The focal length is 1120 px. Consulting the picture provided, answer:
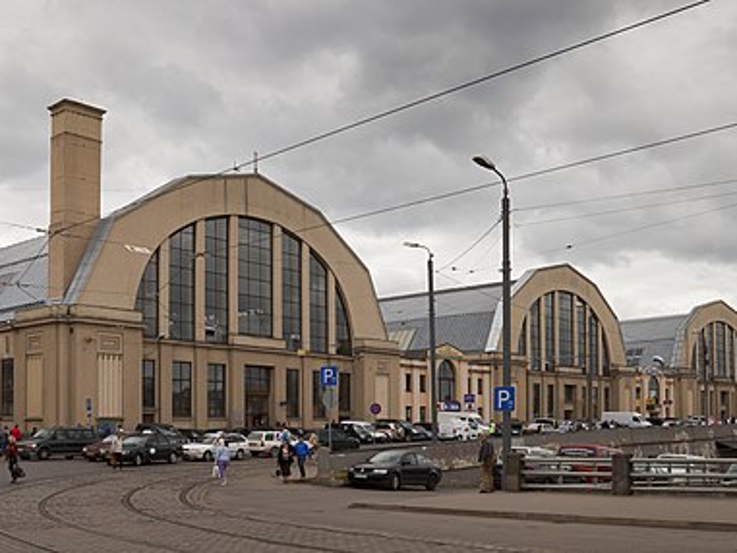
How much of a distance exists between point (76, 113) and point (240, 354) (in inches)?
674

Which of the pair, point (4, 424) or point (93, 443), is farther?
point (4, 424)

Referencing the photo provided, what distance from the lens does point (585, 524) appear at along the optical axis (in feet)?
64.7

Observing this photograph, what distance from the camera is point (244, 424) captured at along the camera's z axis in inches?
2621

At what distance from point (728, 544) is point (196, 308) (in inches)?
1950

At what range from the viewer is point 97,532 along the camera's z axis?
748 inches

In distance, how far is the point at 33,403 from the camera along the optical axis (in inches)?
2247

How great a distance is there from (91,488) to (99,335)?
2739 cm

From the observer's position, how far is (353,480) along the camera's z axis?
109 ft

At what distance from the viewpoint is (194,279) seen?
63.6 m

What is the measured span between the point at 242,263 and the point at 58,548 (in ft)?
165

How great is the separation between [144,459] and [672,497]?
988 inches

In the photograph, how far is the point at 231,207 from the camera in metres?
65.4

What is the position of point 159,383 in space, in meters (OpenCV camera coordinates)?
(-11.53, 5.93, 61.23)

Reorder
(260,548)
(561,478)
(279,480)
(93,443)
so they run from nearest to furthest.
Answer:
(260,548), (561,478), (279,480), (93,443)

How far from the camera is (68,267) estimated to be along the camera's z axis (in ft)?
192

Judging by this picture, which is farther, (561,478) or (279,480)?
(279,480)

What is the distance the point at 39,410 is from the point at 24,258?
14.6 meters

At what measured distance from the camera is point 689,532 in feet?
59.7

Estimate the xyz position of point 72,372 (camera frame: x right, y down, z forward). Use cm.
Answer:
(-1504, 487, 5619)

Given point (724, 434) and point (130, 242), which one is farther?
point (724, 434)

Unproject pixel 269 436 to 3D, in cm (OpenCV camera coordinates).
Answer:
(-474, 766, 5354)

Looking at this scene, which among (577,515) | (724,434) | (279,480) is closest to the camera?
(577,515)
